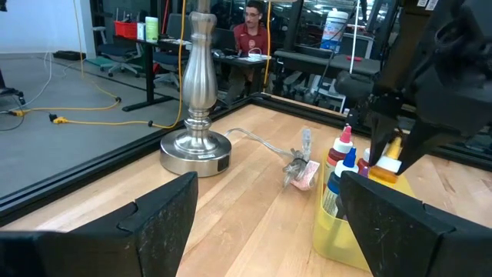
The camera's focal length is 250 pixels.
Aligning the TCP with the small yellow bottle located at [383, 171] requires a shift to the right.
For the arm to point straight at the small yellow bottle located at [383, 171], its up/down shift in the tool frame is 3.1 in down.
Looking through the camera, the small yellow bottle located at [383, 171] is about 11.6 in away.
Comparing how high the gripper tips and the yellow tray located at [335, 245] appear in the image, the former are higher.
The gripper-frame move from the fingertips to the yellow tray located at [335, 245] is 3.4 in to the right, 5.8 in down and 4.8 in forward.
